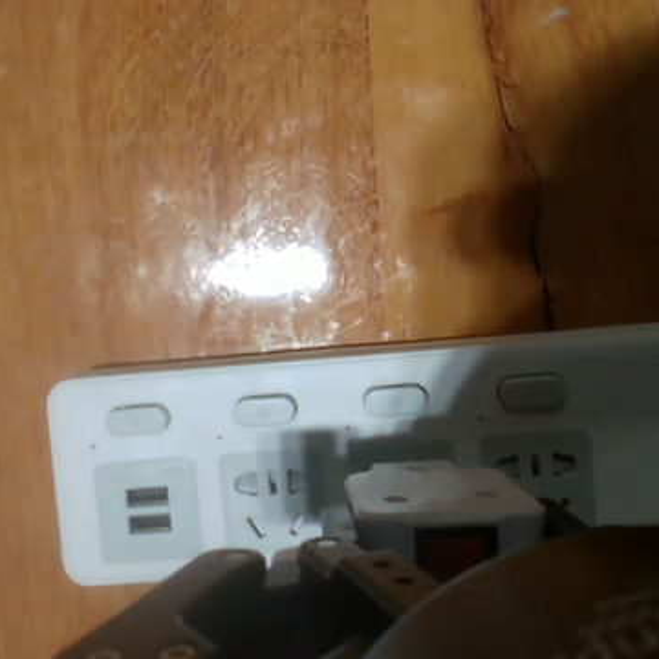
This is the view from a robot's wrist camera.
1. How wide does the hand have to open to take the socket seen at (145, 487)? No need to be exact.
Approximately 3 cm.
